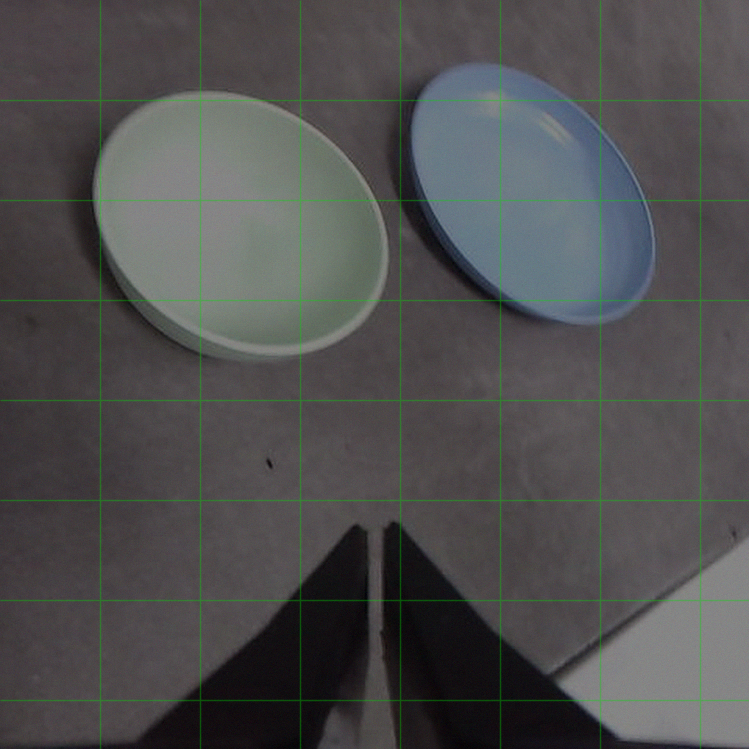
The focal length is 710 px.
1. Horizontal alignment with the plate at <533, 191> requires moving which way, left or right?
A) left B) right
B) right
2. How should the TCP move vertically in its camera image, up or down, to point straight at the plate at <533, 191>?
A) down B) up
B) up
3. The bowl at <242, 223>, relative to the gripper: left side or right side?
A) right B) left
B) left
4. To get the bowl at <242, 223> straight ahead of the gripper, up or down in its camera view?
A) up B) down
A) up
